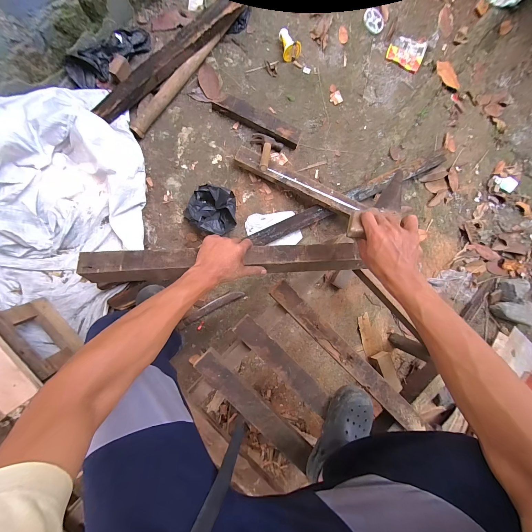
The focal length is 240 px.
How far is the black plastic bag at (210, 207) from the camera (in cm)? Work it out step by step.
Edges: (209, 184), (209, 234)
True size across the view ≈ 18.5 cm
Size in the image = 234 - 184 = 50 px
Distance = focal length · true size / size in the image = 240 · 18.5 / 50 = 88.8 cm
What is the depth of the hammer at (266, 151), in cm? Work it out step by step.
Edges: (254, 133), (279, 153)
True size across the view ≈ 11.9 cm
Size in the image = √((279 - 254)² + (153 - 133)²) = 32 px
Distance = focal length · true size / size in the image = 240 · 11.9 / 32 = 89.2 cm
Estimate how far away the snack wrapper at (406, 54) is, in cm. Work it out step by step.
Edges: (388, 45), (423, 58)
True size across the view ≈ 16.0 cm
Size in the image = √((423 - 388)² + (58 - 45)²) = 37 px
Distance = focal length · true size / size in the image = 240 · 16.0 / 37 = 103.8 cm
